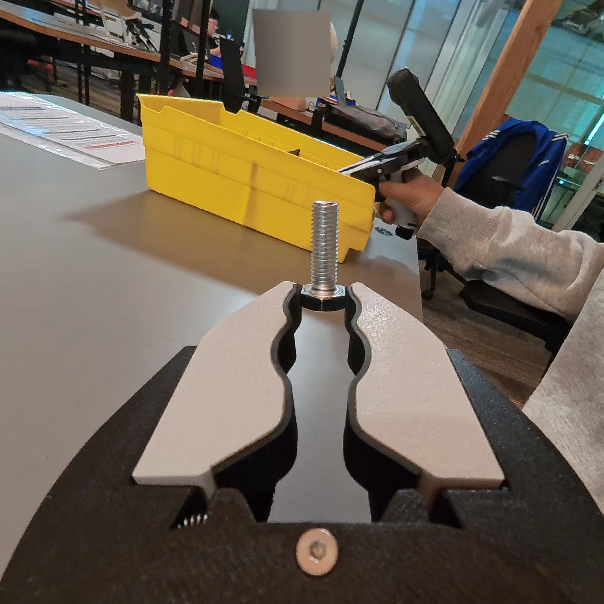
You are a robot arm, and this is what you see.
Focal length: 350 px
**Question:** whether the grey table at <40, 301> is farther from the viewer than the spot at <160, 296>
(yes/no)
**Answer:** No

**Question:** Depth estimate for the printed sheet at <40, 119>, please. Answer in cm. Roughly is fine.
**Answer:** It's roughly 58 cm from the lens.

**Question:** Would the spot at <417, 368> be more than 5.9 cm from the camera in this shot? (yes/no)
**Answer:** Yes

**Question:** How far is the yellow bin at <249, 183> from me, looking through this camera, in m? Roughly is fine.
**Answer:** Approximately 0.42 m.

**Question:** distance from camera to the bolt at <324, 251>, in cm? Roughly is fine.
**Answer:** The depth is 12 cm.

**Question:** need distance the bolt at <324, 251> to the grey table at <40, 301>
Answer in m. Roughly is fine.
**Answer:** Best guess: 0.22 m.

